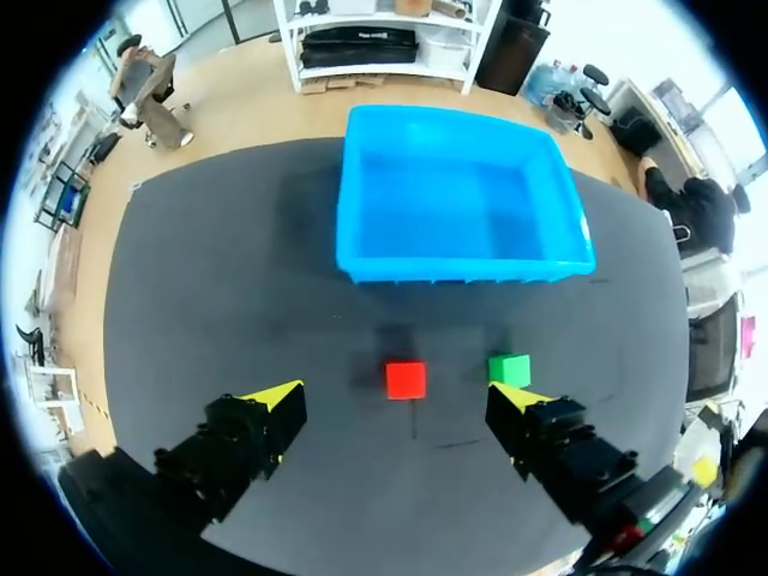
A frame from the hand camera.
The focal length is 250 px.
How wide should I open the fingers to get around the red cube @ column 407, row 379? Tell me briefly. Around 3.3 centimetres, I'd say.
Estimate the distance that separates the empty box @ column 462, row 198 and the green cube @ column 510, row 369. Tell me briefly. Estimated: 18.1 centimetres.
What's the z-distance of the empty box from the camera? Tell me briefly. Approximately 25.5 centimetres.
